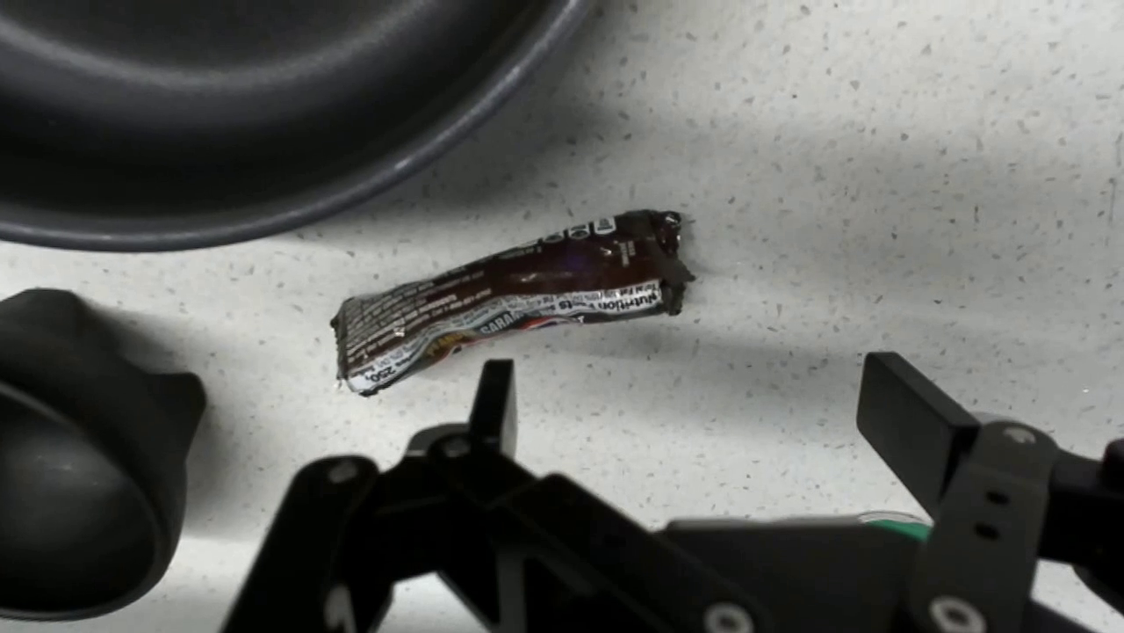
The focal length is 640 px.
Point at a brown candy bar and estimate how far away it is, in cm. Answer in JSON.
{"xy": [599, 273], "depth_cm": 20.1}
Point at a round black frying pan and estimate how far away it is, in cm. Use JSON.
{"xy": [212, 120], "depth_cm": 18.4}
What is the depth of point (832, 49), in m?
0.19
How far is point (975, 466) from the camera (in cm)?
9.8
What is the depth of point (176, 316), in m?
0.24
